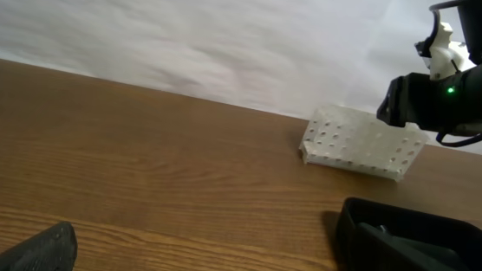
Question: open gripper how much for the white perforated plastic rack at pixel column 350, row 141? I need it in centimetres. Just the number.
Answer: 10.2

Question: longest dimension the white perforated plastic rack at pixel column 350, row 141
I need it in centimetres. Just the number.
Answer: 18.7

